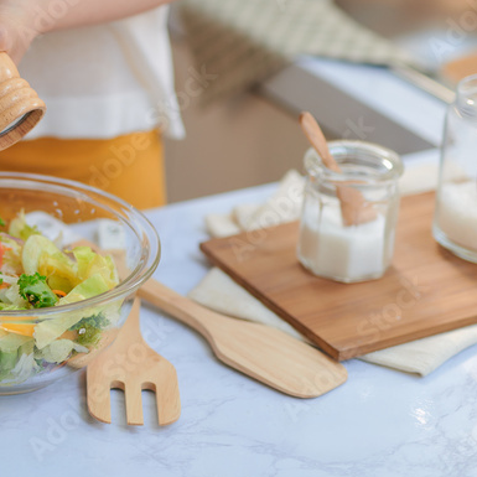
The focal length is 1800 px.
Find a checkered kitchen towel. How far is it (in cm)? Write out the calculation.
Pixel: (268, 32)
Edge pixels: (171, 25), (404, 55)
Apparent span = sqrt((404 - 171)^2 + (55 - 25)^2) = 235 px
Actual span ≈ 26.7 cm
Depth = focal length * actual span / apparent span = 1800 * 26.7 / 235 = 204.5 cm
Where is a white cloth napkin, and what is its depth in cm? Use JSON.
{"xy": [258, 311], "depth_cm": 136.6}
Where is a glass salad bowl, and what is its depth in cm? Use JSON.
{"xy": [19, 239], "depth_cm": 133.4}
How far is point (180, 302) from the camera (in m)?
1.367
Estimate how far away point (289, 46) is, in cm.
198.3
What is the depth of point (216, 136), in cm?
214.6
